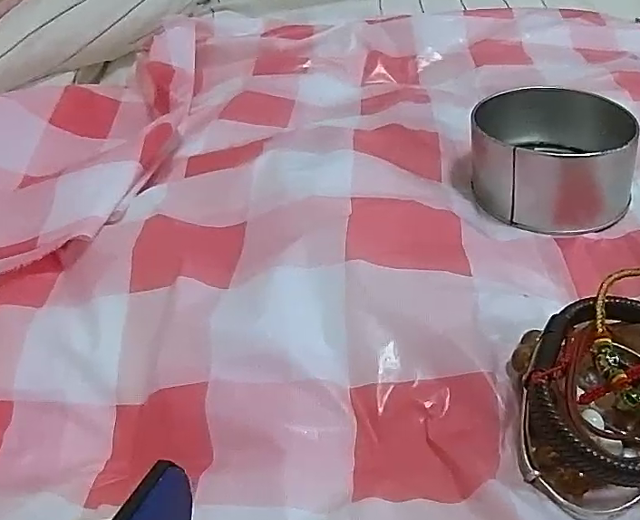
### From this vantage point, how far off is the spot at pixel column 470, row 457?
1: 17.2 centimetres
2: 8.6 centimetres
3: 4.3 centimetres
1

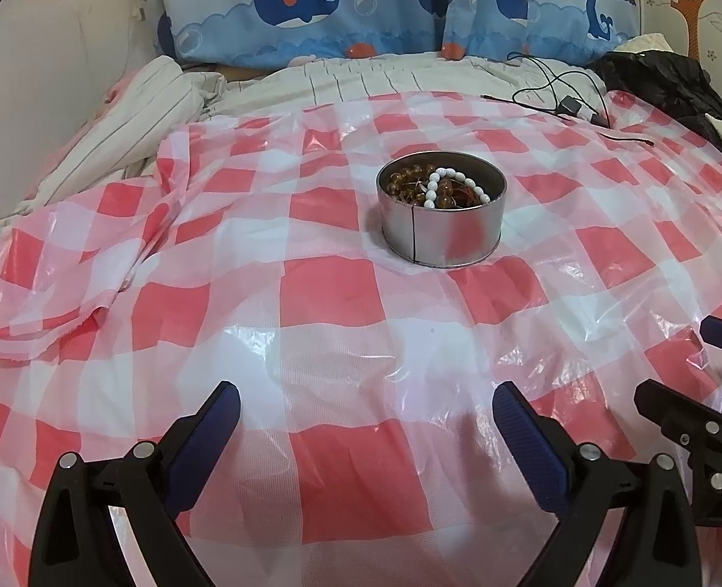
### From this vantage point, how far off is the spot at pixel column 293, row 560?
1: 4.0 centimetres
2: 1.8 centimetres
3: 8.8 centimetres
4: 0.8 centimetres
3

